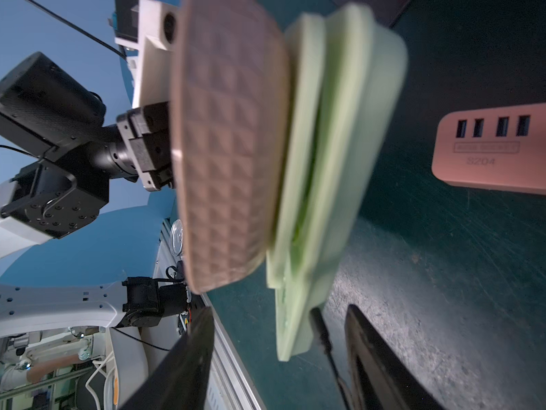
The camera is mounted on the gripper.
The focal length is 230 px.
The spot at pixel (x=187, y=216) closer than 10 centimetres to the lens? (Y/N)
Y
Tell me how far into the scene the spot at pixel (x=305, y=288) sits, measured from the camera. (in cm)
Roughly 10.9 centimetres
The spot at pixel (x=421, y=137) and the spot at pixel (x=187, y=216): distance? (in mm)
Roughly 221 millimetres
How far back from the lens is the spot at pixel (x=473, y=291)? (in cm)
Roughly 17.8 centimetres
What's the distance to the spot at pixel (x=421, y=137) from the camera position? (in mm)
Roughly 210 millimetres
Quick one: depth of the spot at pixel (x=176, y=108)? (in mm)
Roughly 64 millimetres
